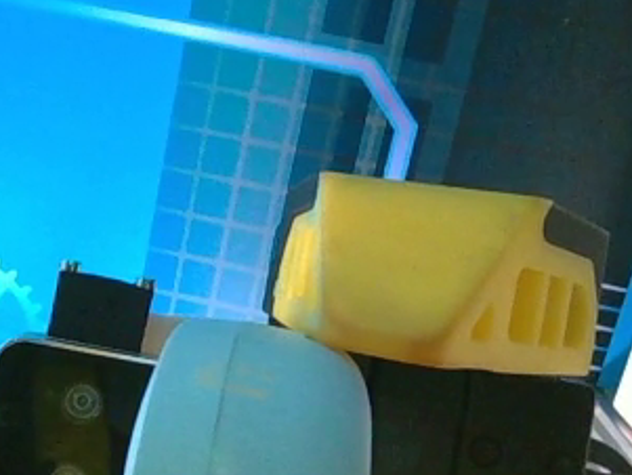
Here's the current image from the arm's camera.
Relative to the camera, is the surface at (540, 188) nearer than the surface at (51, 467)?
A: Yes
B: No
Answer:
B: No
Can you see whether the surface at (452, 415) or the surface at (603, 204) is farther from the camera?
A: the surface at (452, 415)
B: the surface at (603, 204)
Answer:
B: the surface at (603, 204)
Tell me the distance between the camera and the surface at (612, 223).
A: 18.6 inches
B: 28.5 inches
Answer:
B: 28.5 inches
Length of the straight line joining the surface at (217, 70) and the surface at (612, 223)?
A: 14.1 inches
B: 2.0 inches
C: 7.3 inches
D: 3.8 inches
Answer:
A: 14.1 inches
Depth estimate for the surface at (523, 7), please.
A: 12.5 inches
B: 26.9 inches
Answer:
B: 26.9 inches
